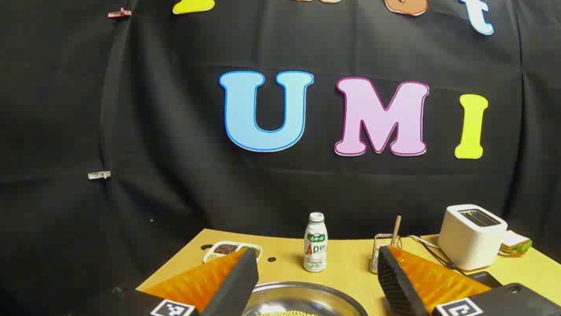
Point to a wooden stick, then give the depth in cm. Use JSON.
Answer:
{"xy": [397, 227], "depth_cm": 67.2}

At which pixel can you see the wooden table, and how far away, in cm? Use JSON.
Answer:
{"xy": [354, 261], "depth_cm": 70.4}

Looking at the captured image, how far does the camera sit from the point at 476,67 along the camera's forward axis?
79.5cm

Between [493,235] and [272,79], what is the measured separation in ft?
3.07

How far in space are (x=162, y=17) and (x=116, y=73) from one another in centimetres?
34.8

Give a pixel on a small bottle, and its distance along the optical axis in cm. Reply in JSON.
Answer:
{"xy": [315, 242], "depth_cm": 64.3}

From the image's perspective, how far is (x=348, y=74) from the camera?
2.837ft

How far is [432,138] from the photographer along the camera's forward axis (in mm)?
861

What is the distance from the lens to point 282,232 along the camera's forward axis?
3.146 feet

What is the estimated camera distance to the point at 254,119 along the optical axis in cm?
91.5

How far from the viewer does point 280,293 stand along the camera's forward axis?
0.52 meters

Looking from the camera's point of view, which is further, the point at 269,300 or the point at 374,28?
the point at 374,28

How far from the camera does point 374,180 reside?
904mm

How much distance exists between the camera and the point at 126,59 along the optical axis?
921 millimetres

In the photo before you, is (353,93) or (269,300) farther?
(353,93)

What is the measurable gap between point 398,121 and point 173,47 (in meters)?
0.99

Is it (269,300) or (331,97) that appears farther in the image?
(331,97)

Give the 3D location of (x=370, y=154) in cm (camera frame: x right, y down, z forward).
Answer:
(33.4, -1.1, 89.6)

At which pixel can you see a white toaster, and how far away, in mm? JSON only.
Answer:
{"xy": [472, 235], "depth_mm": 504}

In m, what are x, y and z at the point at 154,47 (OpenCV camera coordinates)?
(-0.570, -0.522, 0.907)

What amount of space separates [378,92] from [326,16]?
0.41 meters

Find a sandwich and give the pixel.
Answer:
[517, 243]
